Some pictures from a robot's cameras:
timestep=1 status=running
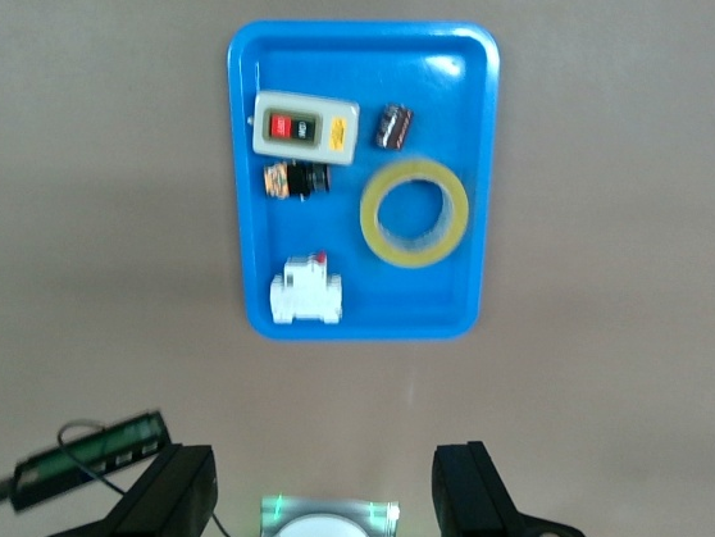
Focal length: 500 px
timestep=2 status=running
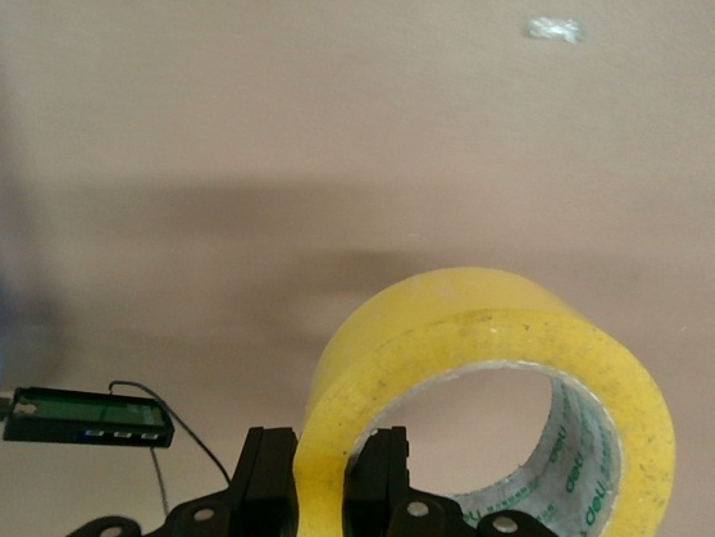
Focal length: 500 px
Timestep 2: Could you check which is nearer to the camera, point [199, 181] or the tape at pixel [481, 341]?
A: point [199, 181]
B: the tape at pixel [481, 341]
B

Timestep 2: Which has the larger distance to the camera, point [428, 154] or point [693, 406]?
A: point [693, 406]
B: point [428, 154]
A

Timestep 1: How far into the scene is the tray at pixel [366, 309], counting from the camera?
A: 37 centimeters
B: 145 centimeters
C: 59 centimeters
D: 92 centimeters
C

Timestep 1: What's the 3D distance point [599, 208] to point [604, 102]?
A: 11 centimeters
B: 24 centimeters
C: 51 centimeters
A

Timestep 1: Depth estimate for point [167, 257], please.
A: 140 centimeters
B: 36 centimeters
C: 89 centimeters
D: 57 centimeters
D

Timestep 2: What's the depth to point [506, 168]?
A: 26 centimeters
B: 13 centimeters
A

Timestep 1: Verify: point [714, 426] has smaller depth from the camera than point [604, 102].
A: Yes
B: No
B

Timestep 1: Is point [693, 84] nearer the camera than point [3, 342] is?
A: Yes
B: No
A

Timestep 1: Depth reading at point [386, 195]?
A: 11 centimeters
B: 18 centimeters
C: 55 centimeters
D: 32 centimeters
C

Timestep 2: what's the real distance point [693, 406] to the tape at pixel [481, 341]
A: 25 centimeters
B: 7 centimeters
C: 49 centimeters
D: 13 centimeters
A

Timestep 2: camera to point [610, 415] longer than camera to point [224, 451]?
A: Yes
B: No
B

